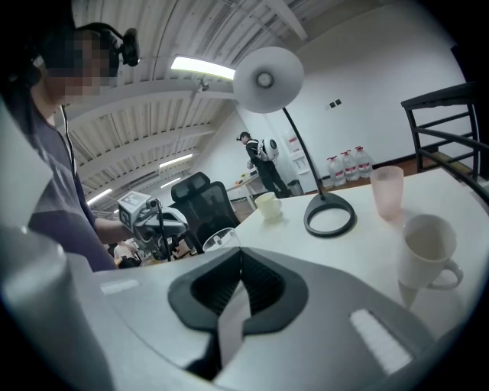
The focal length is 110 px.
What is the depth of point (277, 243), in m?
0.310
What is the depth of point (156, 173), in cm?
393.0
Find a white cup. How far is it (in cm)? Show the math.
Pixel: (267, 202)
Endpoints: (260, 211), (279, 200)
Apparent size = sqrt((279 - 260)**2 + (211 - 200)**2) = 22 px
Real size ~ 8.5 cm
Distance from the camera = focal length * real size / apparent size = 110 * 8.5 / 22 = 42.5 cm
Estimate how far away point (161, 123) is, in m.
2.172
